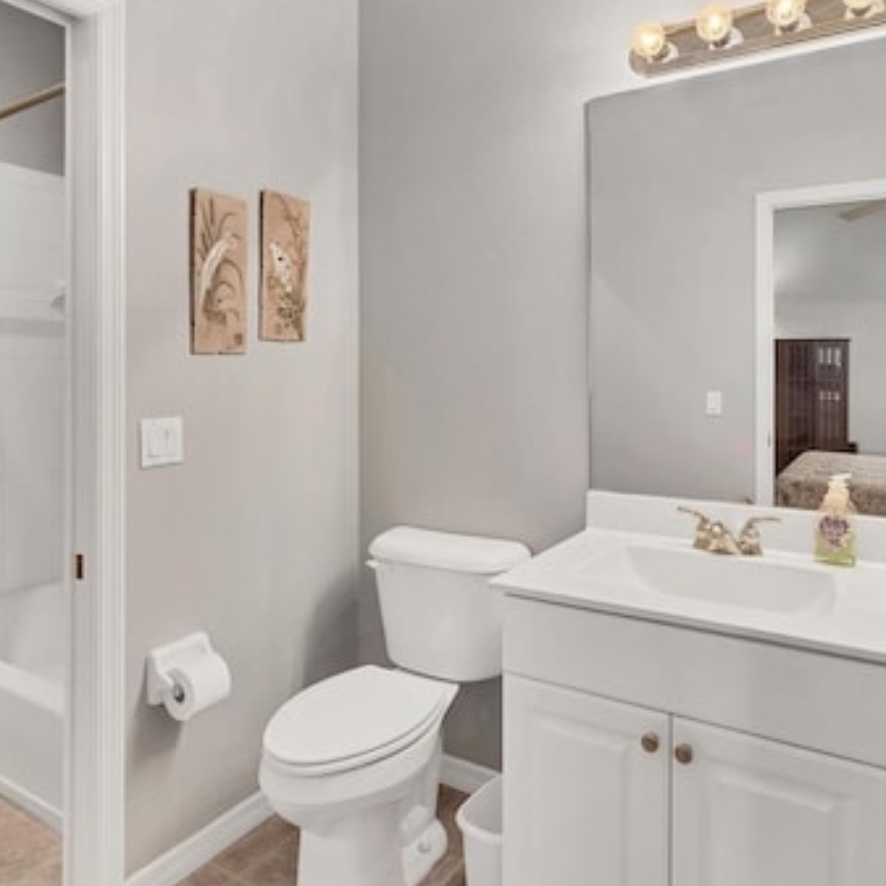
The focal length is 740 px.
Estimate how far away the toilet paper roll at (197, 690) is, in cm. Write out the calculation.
Opposite edges: (163, 702), (230, 674)
Actual size ≈ 17.2 cm
Size in the image = √((230 - 163)² + (702 - 674)²) = 73 px
Distance from the camera = focal length × actual size / size in the image = 740 × 17.2 / 73 = 174.4 cm
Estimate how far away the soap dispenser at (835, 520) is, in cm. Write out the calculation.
Opposite edges: (835, 475), (835, 566)
Actual size ≈ 20.4 cm
Size in the image = 566 - 475 = 91 px
Distance from the camera = focal length × actual size / size in the image = 740 × 20.4 / 91 = 165.9 cm
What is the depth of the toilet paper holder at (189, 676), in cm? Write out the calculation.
Opposite edges: (189, 634), (188, 721)
Actual size ≈ 20.6 cm
Size in the image = √((189 - 188)² + (721 - 634)²) = 87 px
Distance from the camera = focal length × actual size / size in the image = 740 × 20.6 / 87 = 175.2 cm
